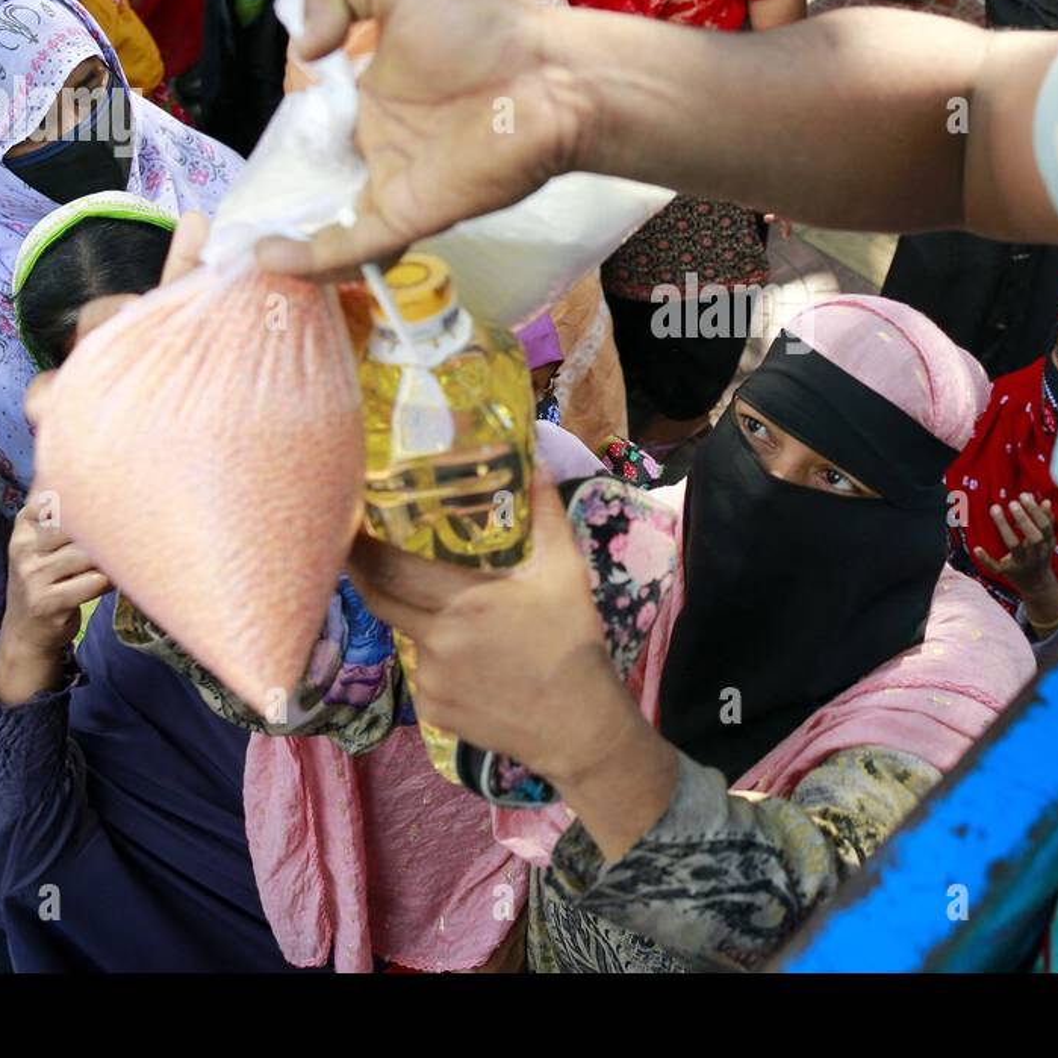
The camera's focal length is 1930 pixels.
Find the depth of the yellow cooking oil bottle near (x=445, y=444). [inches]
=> Approximately 35.4 in
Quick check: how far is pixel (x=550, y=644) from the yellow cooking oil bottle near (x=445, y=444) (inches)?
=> Approximately 4.9 in
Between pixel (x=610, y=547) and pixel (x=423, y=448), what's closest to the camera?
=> Pixel (x=423, y=448)
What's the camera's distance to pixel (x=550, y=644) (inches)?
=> Approximately 37.7 in
